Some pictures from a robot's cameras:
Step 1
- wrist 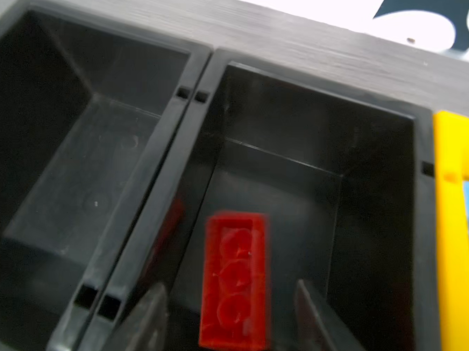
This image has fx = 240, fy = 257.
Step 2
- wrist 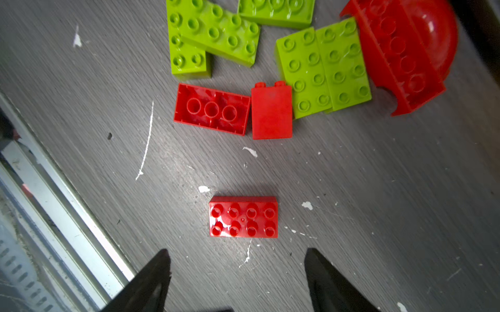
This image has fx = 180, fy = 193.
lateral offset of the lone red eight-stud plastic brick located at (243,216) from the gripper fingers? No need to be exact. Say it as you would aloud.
right by four millimetres

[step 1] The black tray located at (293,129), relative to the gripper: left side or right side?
right

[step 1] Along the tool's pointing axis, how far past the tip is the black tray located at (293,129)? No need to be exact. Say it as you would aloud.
eighty-seven millimetres

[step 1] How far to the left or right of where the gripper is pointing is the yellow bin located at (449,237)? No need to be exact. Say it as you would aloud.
right by eighty-nine millimetres

